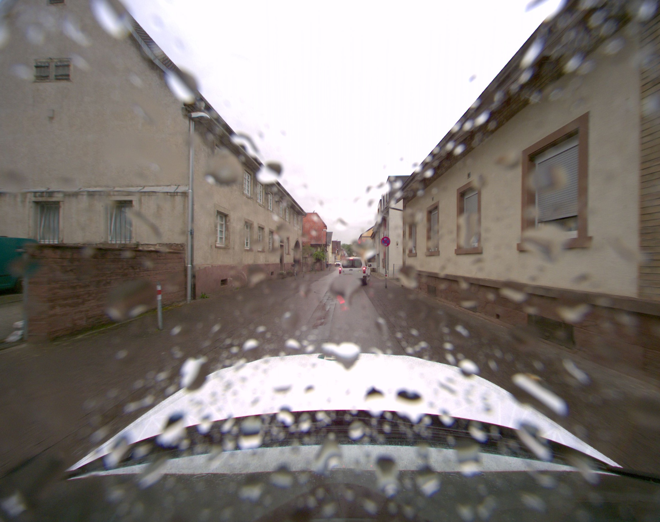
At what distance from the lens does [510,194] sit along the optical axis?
5487 millimetres

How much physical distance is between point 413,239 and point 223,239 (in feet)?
31.4

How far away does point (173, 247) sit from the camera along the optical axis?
28.1 feet

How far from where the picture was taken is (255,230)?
48.2 feet

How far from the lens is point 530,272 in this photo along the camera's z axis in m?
4.95

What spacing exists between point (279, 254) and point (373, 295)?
10.9m

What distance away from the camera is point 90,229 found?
28.6 ft

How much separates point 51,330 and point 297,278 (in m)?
16.3

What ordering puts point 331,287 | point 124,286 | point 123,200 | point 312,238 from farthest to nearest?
1. point 312,238
2. point 331,287
3. point 123,200
4. point 124,286

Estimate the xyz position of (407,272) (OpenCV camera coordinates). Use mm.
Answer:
(4058, 695, 13843)

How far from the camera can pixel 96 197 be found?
870 centimetres

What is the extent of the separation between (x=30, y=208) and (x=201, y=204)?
5.92 meters

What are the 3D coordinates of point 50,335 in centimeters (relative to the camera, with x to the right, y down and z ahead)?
(-496, 131, 431)

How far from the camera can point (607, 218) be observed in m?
3.53

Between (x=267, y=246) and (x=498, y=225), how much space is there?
13.9 m

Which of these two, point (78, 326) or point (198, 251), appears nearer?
point (78, 326)

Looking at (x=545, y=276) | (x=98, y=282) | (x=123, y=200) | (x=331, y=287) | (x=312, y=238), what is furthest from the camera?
(x=312, y=238)

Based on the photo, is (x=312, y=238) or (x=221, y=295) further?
(x=312, y=238)

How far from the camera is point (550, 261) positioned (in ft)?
14.6

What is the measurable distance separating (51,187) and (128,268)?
6.76 metres

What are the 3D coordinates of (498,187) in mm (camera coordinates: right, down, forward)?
(3915, -1694, 5904)

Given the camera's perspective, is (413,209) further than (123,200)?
Yes

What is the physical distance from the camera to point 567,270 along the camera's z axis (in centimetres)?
411
